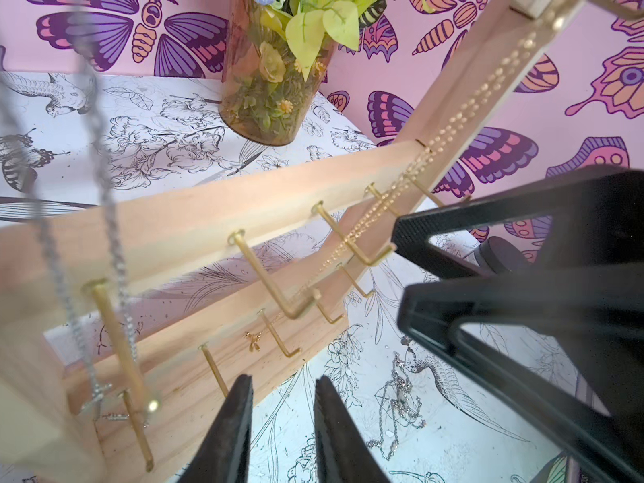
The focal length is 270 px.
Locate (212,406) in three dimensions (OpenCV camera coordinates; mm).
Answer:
(-81, 113, 190)

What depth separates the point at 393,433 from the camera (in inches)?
10.11

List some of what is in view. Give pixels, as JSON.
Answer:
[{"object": "small gold pendant", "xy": [252, 340]}, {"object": "lowest crossbar", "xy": [205, 368]}]

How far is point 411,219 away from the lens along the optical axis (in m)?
0.120

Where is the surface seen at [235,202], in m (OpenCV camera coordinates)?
(-0.030, -0.013, 0.090)

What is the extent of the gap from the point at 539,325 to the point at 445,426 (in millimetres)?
268

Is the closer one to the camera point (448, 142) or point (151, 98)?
point (448, 142)

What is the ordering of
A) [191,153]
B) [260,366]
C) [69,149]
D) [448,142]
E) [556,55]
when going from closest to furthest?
1. [448,142]
2. [260,366]
3. [69,149]
4. [191,153]
5. [556,55]

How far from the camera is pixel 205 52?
481 mm

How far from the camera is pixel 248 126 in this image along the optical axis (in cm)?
41.1

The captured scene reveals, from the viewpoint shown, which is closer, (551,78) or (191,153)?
(191,153)

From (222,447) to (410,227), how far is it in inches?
3.91

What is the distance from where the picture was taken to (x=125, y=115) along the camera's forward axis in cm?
33.3

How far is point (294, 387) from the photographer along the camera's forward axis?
0.778ft

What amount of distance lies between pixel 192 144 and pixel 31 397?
35.4 centimetres

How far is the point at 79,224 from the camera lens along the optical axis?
63 millimetres

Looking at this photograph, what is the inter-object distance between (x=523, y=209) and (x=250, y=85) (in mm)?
375

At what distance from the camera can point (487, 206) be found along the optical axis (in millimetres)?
118
